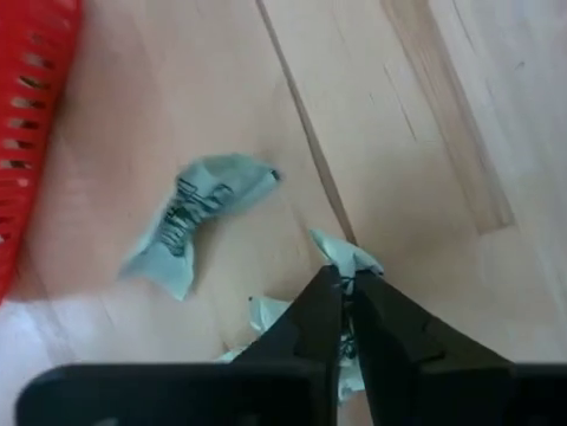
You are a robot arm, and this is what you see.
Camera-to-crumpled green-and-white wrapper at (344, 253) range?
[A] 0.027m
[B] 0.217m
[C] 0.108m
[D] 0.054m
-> C
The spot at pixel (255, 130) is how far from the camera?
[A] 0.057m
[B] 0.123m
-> B
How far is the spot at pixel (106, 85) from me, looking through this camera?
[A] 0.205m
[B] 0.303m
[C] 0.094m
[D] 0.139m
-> D
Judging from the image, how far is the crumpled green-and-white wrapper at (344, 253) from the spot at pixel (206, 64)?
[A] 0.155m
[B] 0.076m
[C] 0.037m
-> B
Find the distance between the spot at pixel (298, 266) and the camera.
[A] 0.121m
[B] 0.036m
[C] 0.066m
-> A
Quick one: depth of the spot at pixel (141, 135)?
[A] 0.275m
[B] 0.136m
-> B
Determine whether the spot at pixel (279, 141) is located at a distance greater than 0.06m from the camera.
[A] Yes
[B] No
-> A
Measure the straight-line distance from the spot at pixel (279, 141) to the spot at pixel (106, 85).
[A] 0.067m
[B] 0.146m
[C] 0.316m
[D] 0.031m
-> A
